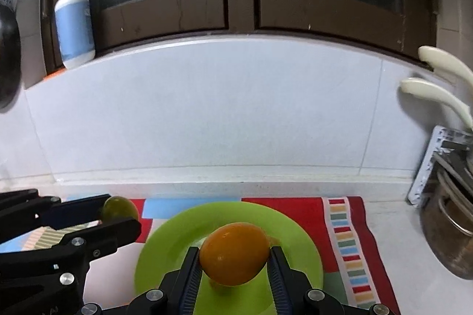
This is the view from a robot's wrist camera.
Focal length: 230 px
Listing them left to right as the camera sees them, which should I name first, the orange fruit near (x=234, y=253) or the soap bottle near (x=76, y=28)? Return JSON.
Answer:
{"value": "the soap bottle"}
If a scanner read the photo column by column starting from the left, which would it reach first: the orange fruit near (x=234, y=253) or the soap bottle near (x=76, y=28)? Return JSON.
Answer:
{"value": "the soap bottle"}
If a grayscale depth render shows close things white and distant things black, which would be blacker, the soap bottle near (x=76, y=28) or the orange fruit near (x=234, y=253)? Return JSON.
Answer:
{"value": "the soap bottle"}
